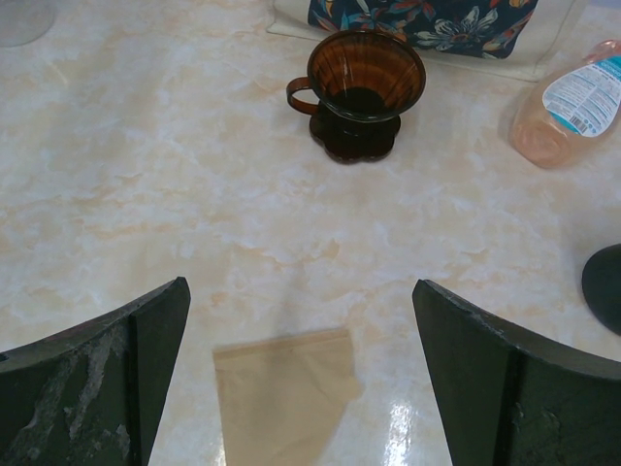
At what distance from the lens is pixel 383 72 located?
1.228ft

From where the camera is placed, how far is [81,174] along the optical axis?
380 mm

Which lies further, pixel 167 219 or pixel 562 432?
pixel 167 219

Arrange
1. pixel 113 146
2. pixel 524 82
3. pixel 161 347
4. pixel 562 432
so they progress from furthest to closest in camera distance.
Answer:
pixel 524 82 > pixel 113 146 > pixel 161 347 > pixel 562 432

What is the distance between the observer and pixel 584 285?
35.0cm

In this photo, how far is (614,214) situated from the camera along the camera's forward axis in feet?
1.259

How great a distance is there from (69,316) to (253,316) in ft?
0.525

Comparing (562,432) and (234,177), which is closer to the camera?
(562,432)

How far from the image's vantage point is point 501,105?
1.419 ft

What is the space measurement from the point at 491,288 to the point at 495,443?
290mm

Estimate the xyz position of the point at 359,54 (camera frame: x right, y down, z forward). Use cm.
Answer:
(4.8, -17.7, 36.8)

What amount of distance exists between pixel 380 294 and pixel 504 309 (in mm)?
113

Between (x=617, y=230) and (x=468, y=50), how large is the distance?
242 millimetres

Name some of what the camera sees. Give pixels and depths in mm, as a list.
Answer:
- table [126,175]: 381 mm
- amber dripper [364,88]: 391 mm

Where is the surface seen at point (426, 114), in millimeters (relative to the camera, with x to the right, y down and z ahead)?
(130, -137, 424)

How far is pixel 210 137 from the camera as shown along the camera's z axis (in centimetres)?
40.2

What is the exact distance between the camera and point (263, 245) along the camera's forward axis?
358mm

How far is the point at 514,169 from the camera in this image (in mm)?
400
